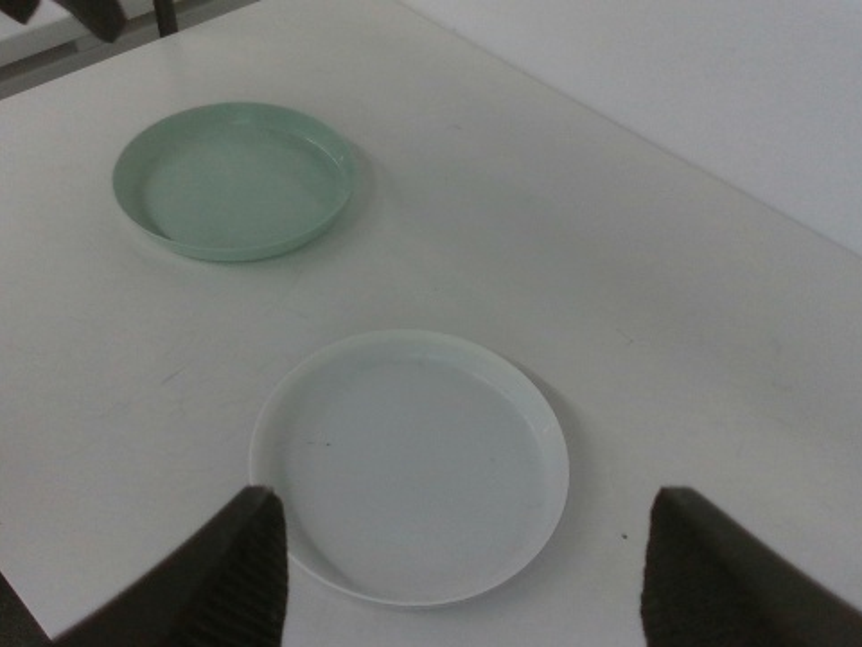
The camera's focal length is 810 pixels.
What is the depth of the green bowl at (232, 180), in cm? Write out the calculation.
Actual span ≈ 18.6 cm
Edge pixels: (114, 183), (358, 183)
Span in pixels = 358 - 114 = 244 px
Distance from the camera = focal length · actual span / span in pixels = 810 · 18.6 / 244 = 61.7 cm
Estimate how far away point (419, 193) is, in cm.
65.5
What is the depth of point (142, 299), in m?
0.568
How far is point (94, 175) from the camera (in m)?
0.656
